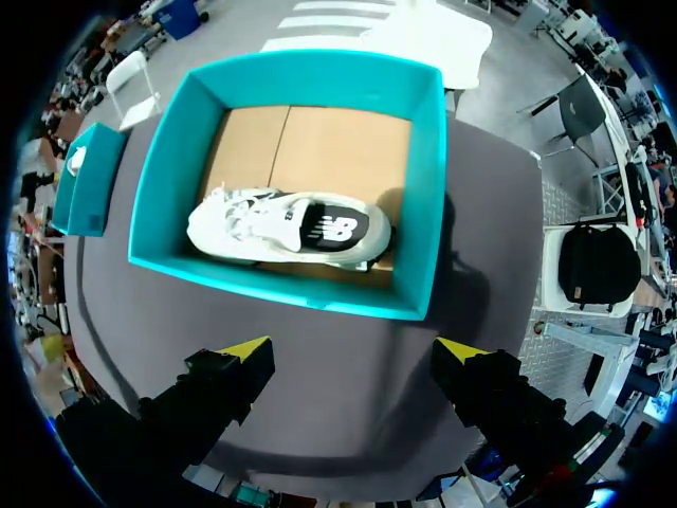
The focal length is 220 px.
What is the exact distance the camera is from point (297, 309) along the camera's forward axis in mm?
328

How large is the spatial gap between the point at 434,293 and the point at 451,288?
0.102 ft

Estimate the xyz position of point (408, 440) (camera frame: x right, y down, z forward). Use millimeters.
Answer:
(116, 377, 343)

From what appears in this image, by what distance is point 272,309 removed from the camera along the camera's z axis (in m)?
0.33

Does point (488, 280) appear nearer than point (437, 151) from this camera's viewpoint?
No

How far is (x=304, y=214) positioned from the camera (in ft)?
0.70

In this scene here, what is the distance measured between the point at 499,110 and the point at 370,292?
1.80m

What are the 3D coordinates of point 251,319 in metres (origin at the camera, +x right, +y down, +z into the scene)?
(-0.166, 0.095, 0.327)

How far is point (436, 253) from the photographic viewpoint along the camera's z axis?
19.1 cm

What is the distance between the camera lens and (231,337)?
327 mm

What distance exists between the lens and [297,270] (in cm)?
32.4

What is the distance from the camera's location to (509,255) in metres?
0.34

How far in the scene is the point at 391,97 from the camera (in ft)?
0.88

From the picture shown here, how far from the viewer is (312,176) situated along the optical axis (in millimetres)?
319

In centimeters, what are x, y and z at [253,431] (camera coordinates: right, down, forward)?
(-21.2, 36.2, 33.3)

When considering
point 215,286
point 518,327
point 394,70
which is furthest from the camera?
point 518,327

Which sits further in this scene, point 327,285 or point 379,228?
point 327,285

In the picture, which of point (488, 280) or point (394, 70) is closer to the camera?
point (394, 70)

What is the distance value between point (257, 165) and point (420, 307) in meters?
0.32

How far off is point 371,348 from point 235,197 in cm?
29.6

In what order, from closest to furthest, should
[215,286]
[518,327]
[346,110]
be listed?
[215,286]
[346,110]
[518,327]

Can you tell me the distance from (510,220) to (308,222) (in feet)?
1.16

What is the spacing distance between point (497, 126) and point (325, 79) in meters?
1.55
